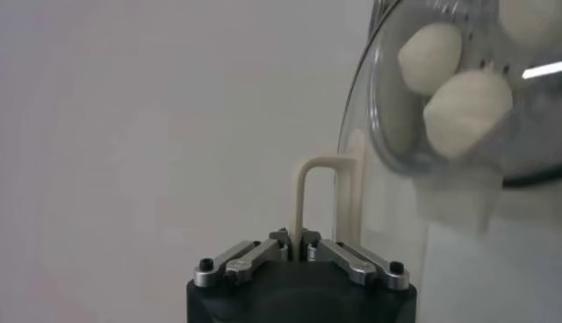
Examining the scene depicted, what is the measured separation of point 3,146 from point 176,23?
1.367 ft

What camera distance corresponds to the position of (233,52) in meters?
0.535

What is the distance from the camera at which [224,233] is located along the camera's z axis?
57.0cm

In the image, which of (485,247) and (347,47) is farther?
(347,47)

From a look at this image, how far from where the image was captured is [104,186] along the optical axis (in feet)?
1.851

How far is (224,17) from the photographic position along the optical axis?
52.8cm

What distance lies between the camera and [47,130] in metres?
0.551

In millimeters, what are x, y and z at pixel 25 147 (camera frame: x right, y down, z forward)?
(-501, -31, 558)

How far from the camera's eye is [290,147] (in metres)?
0.555

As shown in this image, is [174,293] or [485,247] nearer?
[485,247]

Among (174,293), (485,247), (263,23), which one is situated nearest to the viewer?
(485,247)

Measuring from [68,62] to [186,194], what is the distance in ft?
1.080

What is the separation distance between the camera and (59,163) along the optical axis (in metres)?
0.559

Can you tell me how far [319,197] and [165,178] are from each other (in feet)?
0.989

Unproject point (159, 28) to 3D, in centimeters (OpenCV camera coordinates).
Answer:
(-22.7, -24.8, 53.0)

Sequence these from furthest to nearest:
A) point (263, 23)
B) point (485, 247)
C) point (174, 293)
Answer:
point (174, 293), point (263, 23), point (485, 247)

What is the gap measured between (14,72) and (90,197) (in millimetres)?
273

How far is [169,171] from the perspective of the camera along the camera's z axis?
560mm

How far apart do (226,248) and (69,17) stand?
1.710ft

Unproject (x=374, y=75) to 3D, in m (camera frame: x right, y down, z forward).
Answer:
(0.115, -0.109, 0.359)

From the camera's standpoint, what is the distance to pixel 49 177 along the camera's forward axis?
56.3cm

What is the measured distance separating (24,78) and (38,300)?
445mm
